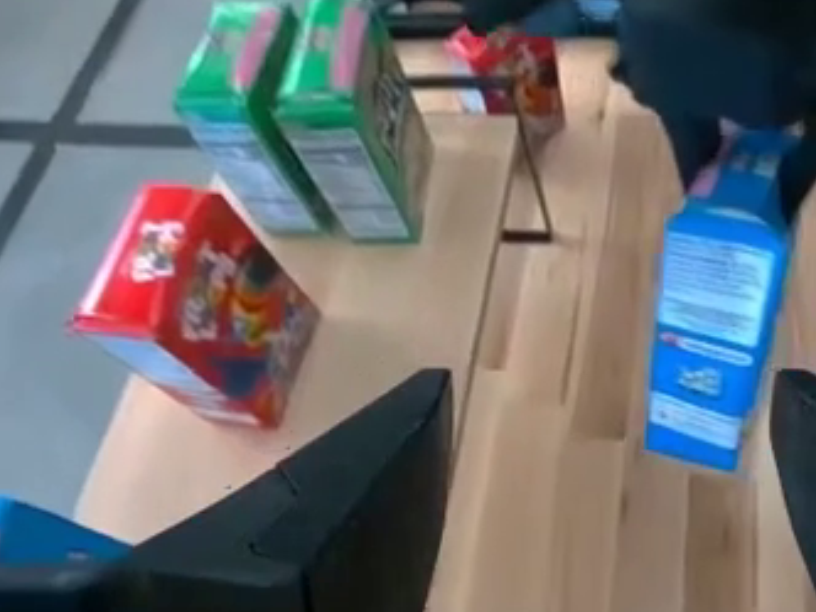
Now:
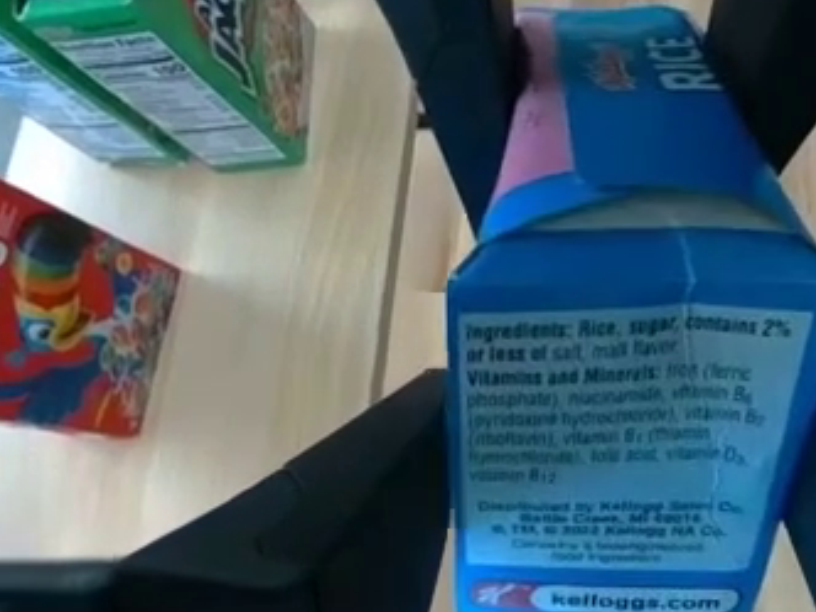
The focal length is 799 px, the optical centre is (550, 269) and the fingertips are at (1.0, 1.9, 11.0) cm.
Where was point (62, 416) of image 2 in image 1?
[241, 394]
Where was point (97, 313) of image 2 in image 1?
[272, 326]
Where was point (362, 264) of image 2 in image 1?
[455, 321]
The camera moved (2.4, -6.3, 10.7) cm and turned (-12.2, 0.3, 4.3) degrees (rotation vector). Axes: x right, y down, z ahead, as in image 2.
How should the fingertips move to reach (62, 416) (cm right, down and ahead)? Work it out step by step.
Same point in image 1: (241, 394)
Lens distortion: small
Corrected for the turn = (241, 394) rotated by (12.2, -0.3, -4.3) degrees = (244, 246)
Parallax in x = 244 − 62 = 182 px
Pixels from centre = 244 − 550 = -306 px
Depth = (focal length × move right − pixels from centre × move ahead) / parallax = (799 × 2.4 − (-306) × 10.7) / 182 = (1917.6 − (-3274.2)) / 182 = 5191.8 / 182 = 28.5 cm
Right of the camera ≈ -17.6 cm
Down from the camera ≈ 5.3 cm
Offset = (right, down, depth) − fingertips = (-17.6, 5.3, 28.5) − (1.0, 1.9, 11.0) = (-18.6, 3.4, 17.5) cm
Between the fingers? no
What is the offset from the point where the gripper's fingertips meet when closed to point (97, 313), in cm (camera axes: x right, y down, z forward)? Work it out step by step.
Same point in image 1: (272, 326)
Lens distortion: small
Corrected for the turn = (272, 326) rotated by (12.2, -0.3, -4.3) degrees = (265, 176)
Parallax in x = 265 − 97 = 168 px
Pixels from centre = 265 − 550 = -285 px
Depth = (focal length × move right − pixels from centre × move ahead) / parallax = (799 × 2.4 − (-285) × 10.7) / 168 = (1917.6 − (-3049.5)) / 168 = 4967.1 / 168 = 29.6 cm
Right of the camera ≈ -17.0 cm
Down from the camera ≈ 1.6 cm
Offset = (right, down, depth) − fingertips = (-17.0, 1.6, 29.6) − (1.0, 1.9, 11.0) = (-18.0, -0.3, 18.6) cm
Between the fingers? no
